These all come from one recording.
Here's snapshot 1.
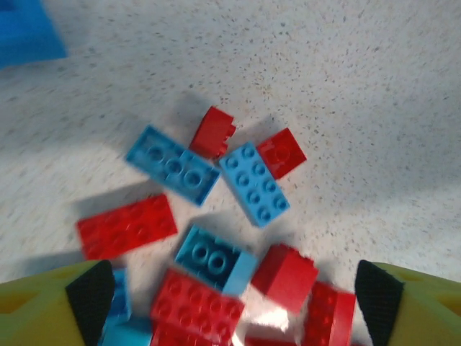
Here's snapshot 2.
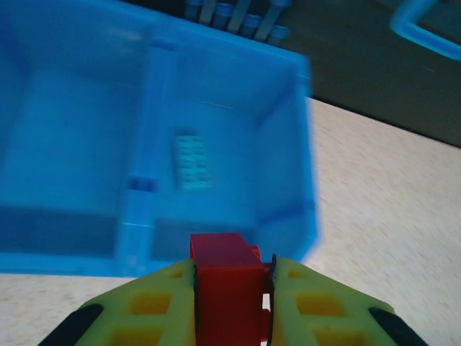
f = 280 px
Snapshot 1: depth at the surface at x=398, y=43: 30.1 centimeters.
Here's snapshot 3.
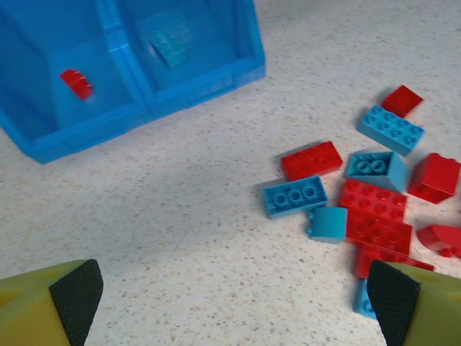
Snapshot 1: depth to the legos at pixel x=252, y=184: 22.1 centimeters.
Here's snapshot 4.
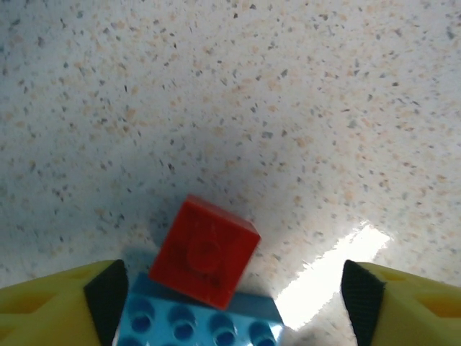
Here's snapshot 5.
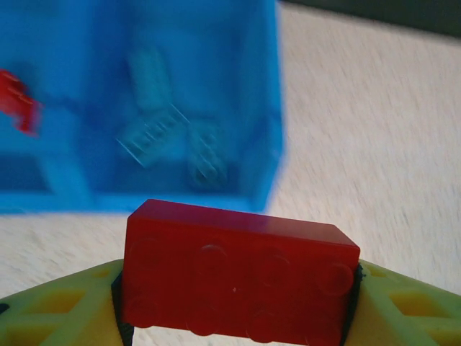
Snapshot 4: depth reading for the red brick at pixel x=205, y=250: 10.3 centimeters.
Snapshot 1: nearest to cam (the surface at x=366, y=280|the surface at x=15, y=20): The surface at x=366, y=280.
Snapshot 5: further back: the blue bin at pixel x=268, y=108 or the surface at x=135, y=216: The blue bin at pixel x=268, y=108.
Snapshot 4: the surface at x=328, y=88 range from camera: 12.6 centimeters.
